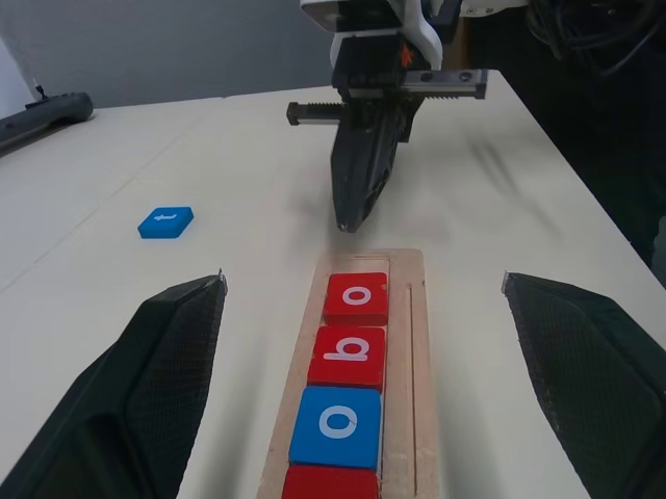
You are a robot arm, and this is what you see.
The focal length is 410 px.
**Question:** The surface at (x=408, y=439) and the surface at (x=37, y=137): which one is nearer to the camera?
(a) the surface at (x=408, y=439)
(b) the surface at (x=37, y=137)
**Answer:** (a)

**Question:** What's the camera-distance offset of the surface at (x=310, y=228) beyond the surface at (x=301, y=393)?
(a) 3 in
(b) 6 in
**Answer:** (b)

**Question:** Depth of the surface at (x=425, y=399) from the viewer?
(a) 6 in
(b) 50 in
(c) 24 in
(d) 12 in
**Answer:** (a)

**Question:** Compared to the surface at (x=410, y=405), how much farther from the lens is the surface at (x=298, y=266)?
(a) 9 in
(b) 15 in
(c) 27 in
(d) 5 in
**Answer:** (d)

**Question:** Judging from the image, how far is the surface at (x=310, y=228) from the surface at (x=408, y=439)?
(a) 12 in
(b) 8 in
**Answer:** (b)

